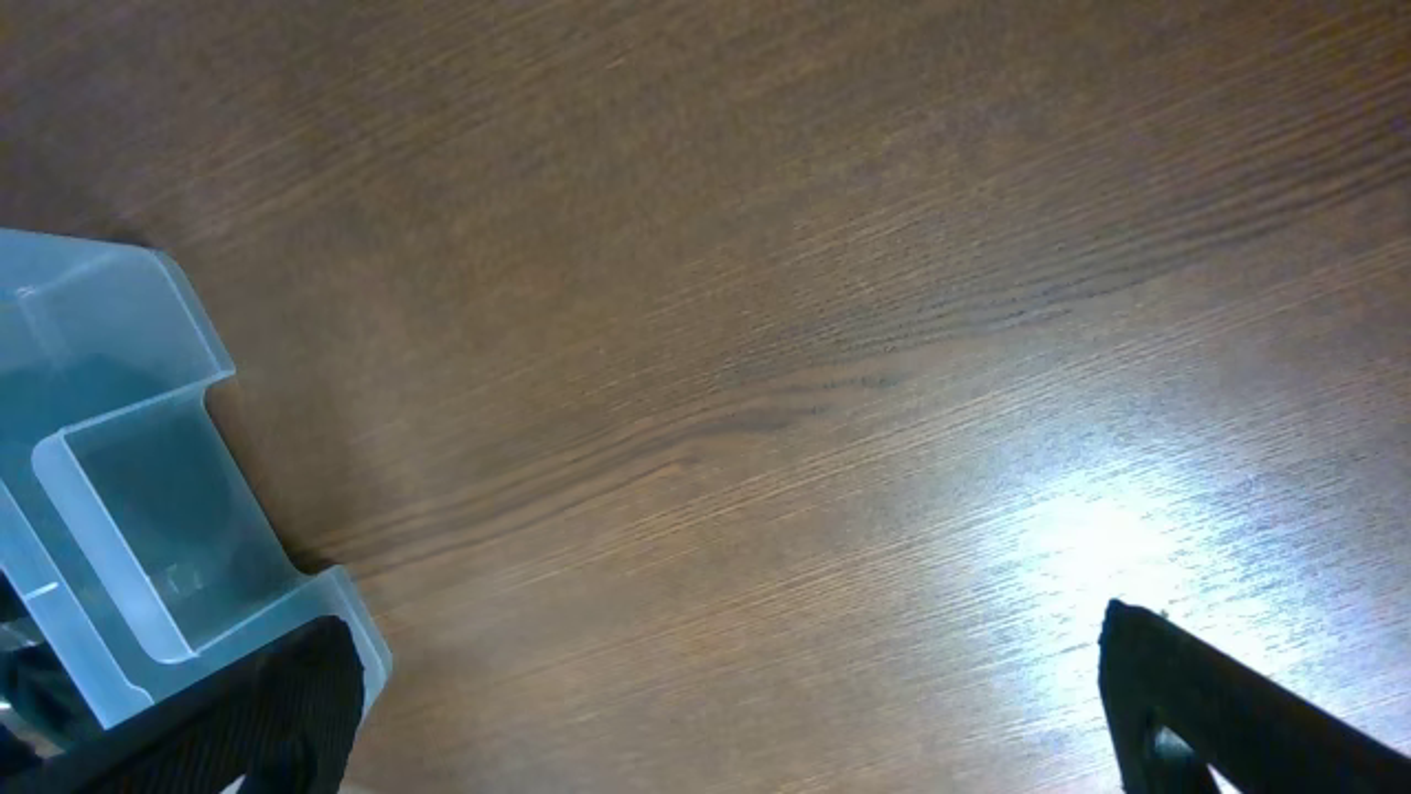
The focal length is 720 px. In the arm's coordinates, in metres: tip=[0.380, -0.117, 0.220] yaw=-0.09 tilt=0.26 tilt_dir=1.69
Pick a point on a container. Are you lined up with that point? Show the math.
Container: at (159, 583)
Where the gripper would land: (730, 384)
Gap right in the picture ≈ -0.207 m
Gap up in the picture ≈ -0.063 m
Picture right, in the arm's axes = (cos(yaw), sin(yaw)) = (cos(-0.09), sin(-0.09)) = (0.996, -0.090)
Picture up, in the arm's axes = (-sin(yaw), cos(yaw)) = (0.090, 0.996)
Move = gap right * picture right + gap up * picture up = -0.207 * (0.996, -0.090) + (-0.063) * (0.090, 0.996) = (-0.212, -0.044) m
Goal = tip + move = (0.380, -0.117) + (-0.212, -0.044) = (0.168, -0.161) m
Length of the move = sqrt((-0.212)^2 + (-0.044)^2) = 0.217 m
Lined up (within 0.02 m)? 0.217 >= 0.02, so no
